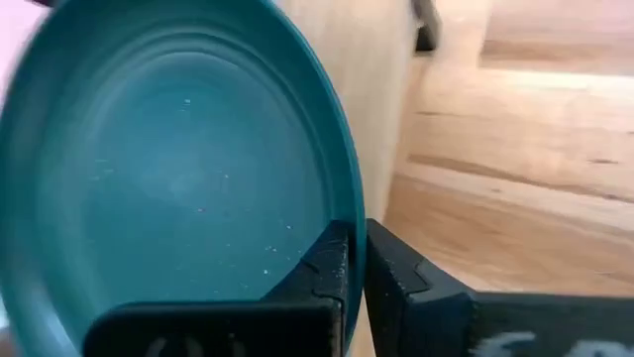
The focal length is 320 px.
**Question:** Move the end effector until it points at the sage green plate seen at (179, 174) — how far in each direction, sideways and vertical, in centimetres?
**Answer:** 7.3 to the left / 0.9 up

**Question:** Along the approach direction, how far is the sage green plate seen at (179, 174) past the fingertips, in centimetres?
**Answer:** 3.4

